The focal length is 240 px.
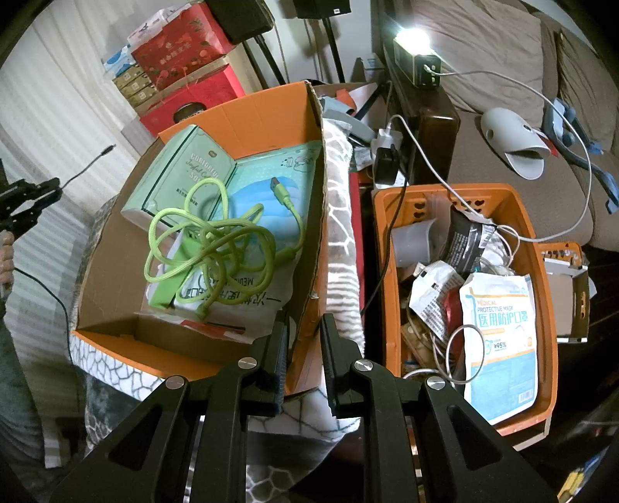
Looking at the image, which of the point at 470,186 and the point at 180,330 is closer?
the point at 180,330

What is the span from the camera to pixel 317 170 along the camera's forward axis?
242 mm

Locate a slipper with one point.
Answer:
(515, 139)

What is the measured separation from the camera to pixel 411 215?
1.086 ft

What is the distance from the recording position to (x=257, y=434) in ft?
0.703

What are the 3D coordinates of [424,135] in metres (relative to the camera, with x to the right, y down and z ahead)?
(0.205, -0.206, 0.326)

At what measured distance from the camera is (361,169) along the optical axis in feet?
1.645

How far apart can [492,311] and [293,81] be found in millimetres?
1143

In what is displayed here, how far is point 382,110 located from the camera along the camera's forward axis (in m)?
0.543

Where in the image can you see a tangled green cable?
[217,236]

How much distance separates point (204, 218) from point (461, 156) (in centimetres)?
55.2

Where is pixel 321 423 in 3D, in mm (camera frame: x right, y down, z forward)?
(14, 132, 156)

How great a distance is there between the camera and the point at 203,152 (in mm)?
240

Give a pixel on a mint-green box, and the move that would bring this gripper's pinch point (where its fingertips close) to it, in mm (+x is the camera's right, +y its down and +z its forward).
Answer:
(182,174), offset (-130, -125, 90)

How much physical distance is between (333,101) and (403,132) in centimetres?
28.9

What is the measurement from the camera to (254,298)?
19.1 cm

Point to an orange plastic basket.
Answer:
[542, 271]

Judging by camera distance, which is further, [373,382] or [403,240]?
[403,240]

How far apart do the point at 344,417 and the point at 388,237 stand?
245 mm

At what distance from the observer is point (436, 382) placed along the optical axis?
0.064m

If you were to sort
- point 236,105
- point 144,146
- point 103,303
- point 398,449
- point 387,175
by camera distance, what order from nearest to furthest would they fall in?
point 398,449 < point 103,303 < point 236,105 < point 387,175 < point 144,146
